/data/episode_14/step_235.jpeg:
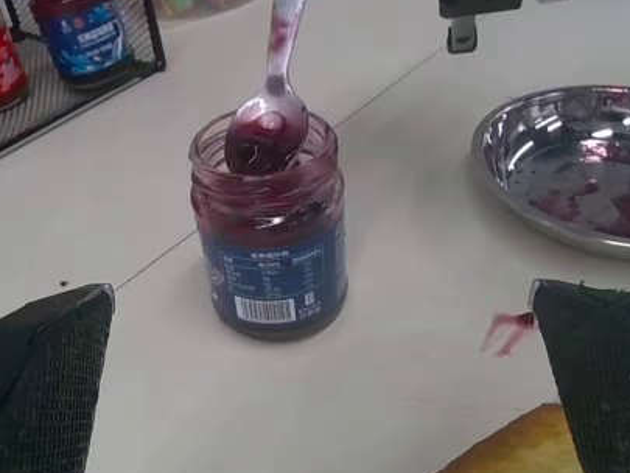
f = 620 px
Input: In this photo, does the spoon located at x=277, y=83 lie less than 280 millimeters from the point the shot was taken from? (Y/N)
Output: Y
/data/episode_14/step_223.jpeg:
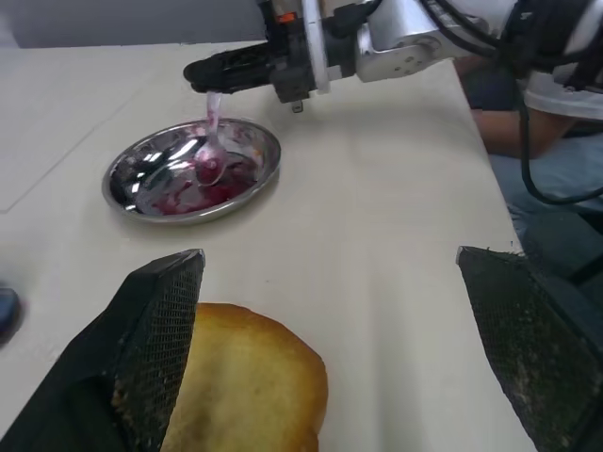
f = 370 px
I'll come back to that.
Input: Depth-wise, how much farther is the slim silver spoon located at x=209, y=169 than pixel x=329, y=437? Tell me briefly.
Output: About 146 millimeters.
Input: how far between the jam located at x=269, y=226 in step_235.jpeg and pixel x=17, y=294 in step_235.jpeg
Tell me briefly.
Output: About 146 millimeters.
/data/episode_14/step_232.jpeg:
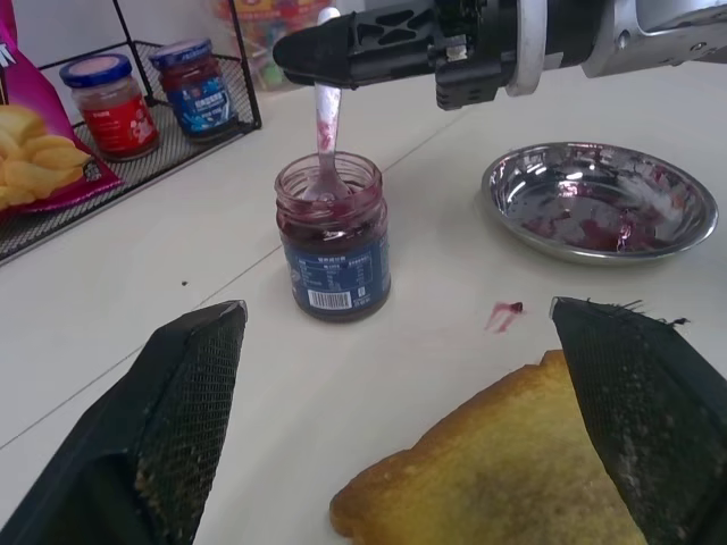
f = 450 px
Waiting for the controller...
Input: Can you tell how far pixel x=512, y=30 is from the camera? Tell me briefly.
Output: Close to 185 millimeters.
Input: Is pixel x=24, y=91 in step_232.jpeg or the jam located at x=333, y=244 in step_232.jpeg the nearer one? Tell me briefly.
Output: The jam located at x=333, y=244 in step_232.jpeg, I think.
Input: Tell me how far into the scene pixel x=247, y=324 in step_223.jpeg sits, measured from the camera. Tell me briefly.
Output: About 181 millimeters from the camera.
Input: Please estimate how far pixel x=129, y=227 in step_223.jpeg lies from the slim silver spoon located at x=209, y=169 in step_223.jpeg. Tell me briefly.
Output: It comes to 78 millimeters.
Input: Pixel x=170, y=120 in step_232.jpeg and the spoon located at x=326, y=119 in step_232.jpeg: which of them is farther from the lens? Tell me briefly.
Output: The more distant is pixel x=170, y=120 in step_232.jpeg.
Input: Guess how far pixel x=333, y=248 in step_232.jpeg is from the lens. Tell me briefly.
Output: Somewhere near 215 millimeters.
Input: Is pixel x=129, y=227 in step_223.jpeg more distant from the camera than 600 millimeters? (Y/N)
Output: N
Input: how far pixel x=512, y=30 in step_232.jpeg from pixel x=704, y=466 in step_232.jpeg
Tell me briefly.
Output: Around 180 millimeters.
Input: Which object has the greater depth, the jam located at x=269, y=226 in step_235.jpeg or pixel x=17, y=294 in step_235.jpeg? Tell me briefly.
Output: It would be pixel x=17, y=294 in step_235.jpeg.
